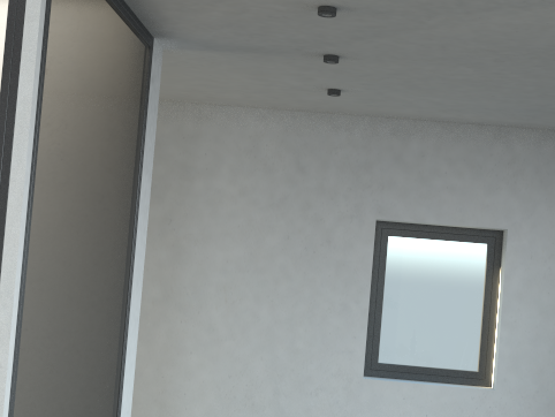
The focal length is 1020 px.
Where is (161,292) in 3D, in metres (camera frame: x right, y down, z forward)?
(-0.80, 0.58, 7.09)

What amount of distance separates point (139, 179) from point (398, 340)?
9.08 feet

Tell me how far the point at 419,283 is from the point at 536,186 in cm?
105

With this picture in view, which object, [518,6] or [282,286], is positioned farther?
[282,286]

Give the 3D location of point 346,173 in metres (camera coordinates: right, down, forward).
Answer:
(0.47, -0.24, 7.05)

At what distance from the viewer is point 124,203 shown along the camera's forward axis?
15.9 ft

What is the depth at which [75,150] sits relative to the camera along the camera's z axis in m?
3.96

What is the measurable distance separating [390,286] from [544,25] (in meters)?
3.16

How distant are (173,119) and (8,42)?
3768 mm

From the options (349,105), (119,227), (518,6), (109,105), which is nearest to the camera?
(518,6)

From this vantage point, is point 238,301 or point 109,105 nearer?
point 109,105

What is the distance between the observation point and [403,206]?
276 inches

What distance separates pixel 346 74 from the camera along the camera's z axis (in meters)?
5.70

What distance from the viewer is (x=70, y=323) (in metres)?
4.07

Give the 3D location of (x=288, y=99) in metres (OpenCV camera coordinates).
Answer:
(0.07, -0.71, 6.67)

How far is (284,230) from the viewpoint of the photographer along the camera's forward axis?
7.06m

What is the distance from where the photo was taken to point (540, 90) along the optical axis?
18.6ft

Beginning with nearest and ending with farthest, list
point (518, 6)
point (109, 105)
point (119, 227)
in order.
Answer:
1. point (518, 6)
2. point (109, 105)
3. point (119, 227)

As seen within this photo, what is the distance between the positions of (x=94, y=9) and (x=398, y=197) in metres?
3.39

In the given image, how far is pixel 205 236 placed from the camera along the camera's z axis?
23.3 ft

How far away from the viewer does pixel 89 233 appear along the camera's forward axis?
4252 millimetres

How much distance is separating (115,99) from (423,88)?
2081mm

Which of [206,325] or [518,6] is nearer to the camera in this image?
[518,6]
